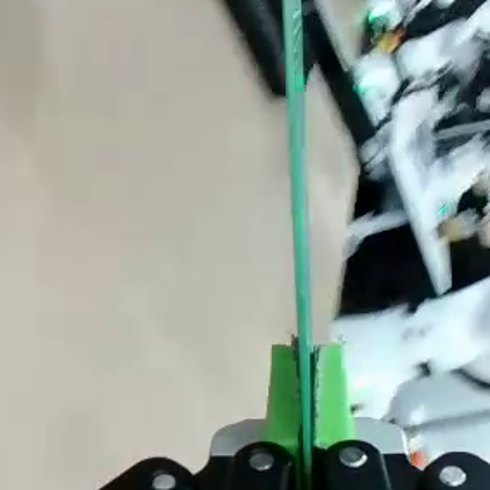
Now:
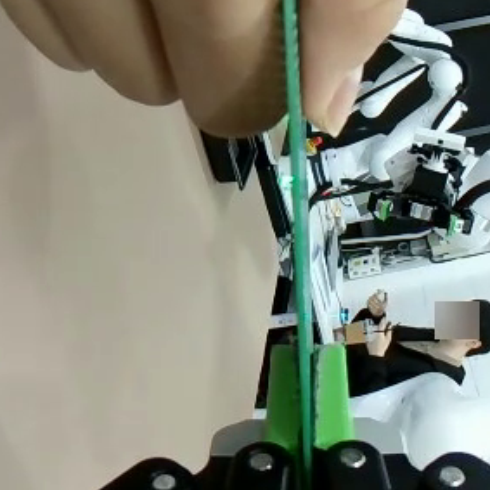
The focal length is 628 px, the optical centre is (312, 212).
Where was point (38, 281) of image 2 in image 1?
[75, 232]
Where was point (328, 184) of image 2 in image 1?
[411, 78]
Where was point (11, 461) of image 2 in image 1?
[61, 407]
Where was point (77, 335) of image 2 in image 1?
[123, 276]
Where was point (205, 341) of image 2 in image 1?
[272, 260]
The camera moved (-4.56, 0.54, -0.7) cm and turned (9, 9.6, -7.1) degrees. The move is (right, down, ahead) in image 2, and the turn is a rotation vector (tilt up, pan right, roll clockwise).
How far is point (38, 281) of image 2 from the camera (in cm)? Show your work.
Same point in image 1: (75, 232)
Lens distortion: too large to triangulate
Estimated depth ≈ 31.5 cm
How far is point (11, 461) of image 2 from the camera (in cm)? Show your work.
Same point in image 1: (61, 407)
Lens distortion: too large to triangulate
Estimated depth ≈ 25.2 cm
